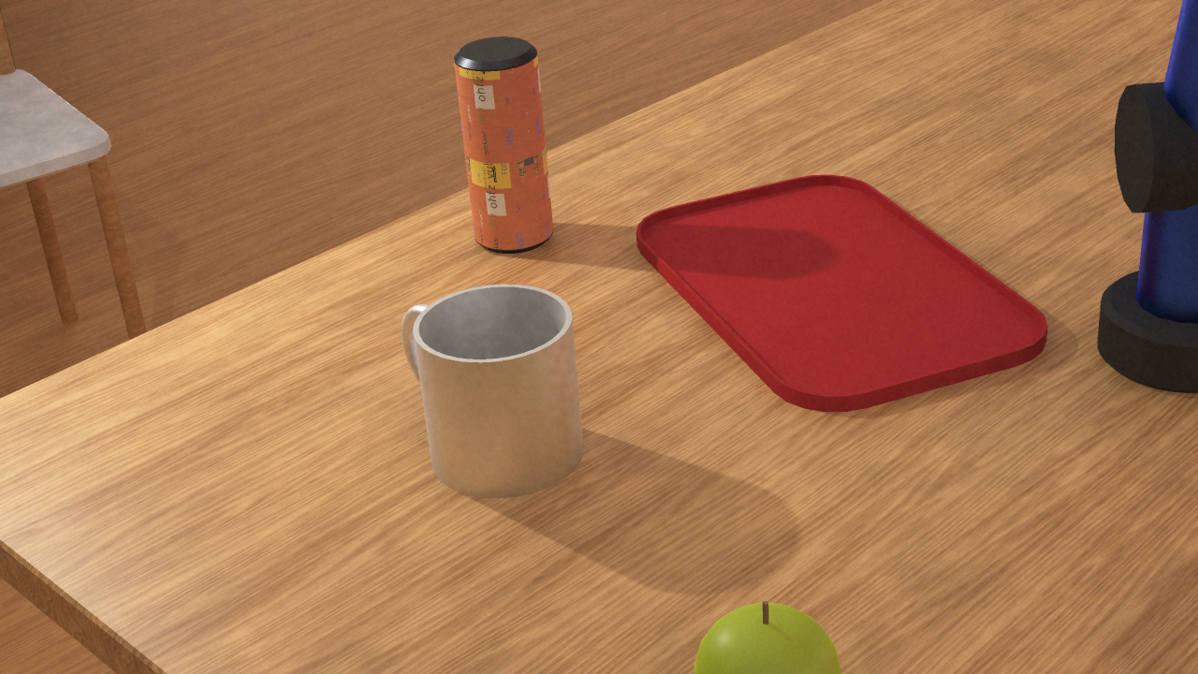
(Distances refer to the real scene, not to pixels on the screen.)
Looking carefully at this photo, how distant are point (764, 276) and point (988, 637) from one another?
35.8cm

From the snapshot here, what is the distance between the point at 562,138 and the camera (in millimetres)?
3512

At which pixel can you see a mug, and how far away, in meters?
[501,401], 0.844 meters

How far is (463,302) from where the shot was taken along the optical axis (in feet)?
2.956

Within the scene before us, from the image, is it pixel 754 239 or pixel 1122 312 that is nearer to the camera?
pixel 1122 312

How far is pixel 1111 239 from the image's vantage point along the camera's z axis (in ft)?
3.533

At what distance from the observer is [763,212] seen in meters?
1.139

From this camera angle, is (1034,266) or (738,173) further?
(738,173)

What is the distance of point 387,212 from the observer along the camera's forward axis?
10.675 ft

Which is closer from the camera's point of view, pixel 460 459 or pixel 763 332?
pixel 460 459

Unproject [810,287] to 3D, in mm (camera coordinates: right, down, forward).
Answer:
(131, -30, 1042)

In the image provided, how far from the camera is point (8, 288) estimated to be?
307.8cm

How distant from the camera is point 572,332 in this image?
866mm

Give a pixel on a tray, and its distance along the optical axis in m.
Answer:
(839, 292), 1.034 m

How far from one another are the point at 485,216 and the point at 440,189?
2246mm

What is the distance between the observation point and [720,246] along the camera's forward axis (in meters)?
1.099

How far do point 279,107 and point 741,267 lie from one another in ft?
9.385

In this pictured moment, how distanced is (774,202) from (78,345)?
78.50 inches

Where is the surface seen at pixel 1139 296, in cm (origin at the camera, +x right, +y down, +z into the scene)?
(29.8, -2.2, 93.1)
